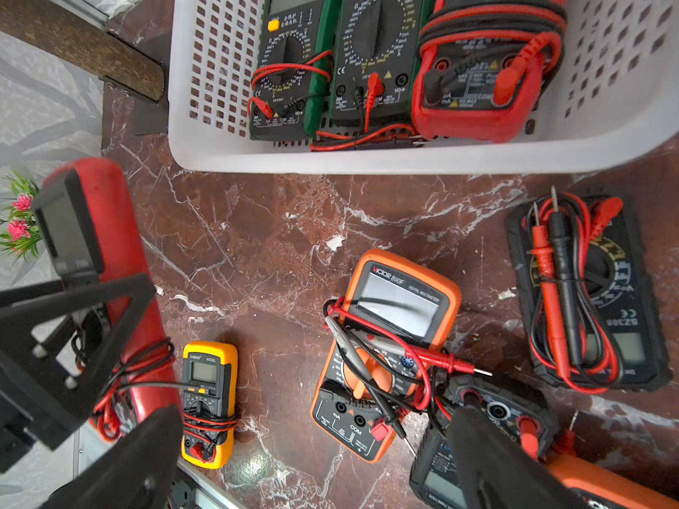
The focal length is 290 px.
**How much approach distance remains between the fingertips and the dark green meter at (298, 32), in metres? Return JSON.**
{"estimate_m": 0.280}

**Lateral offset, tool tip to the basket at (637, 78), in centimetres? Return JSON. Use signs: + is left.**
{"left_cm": -14.9}

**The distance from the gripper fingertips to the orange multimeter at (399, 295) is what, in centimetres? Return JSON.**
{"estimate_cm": 14.5}

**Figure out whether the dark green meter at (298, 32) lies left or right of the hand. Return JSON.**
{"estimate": "left"}

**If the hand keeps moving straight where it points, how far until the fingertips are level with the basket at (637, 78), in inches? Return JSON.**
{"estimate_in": 3.6}

